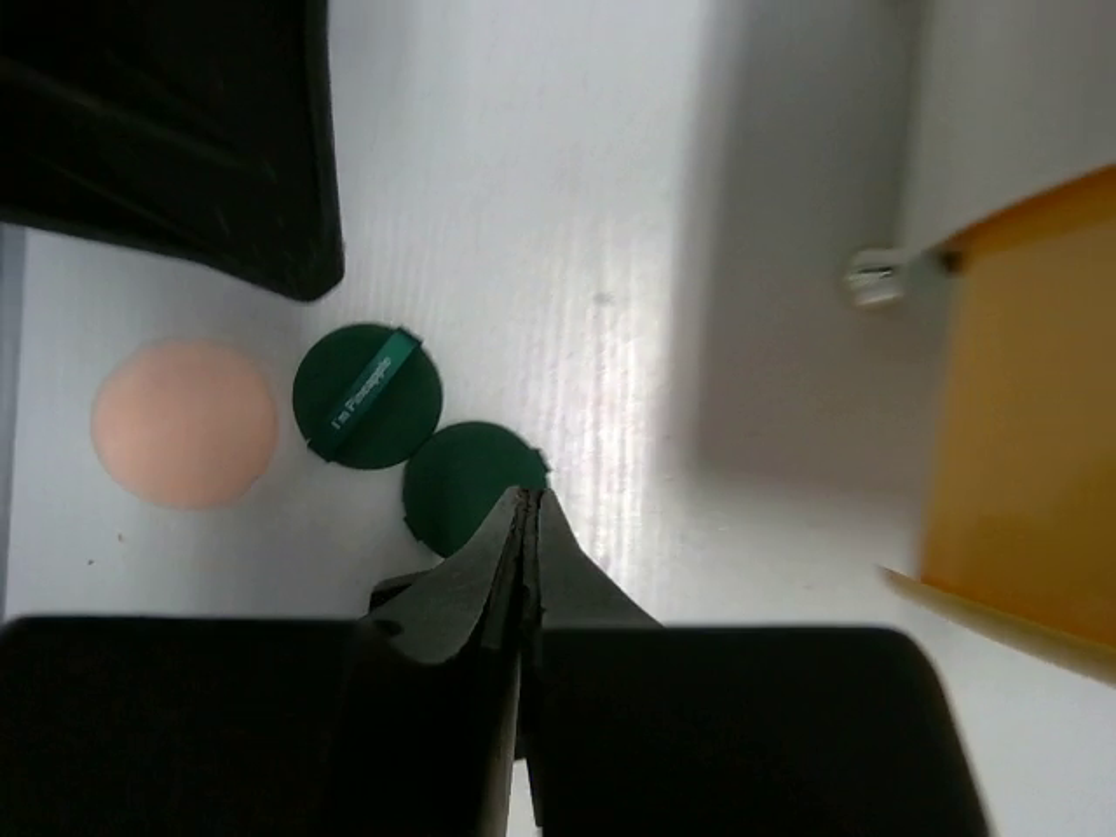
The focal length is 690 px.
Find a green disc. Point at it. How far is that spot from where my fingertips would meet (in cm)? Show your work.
Where the fingertips would meet: at (529, 505), depth: about 14.9 cm
Green disc: at (475, 489), depth: about 24.4 cm
Forward = object depth - fingertip depth = 24.4 - 14.9 = 9.5 cm
Right of the fingertips: about -2.3 cm
Down from the fingertips: about 0.5 cm
Distance = sqrt(forward^2 + right^2 + down^2) = sqrt(9.5^2 + (-2.3)^2 + 0.5^2) = 9.8 cm
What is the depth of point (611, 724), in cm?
3.1
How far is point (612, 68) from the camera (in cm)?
25.6
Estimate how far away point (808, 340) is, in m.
0.267
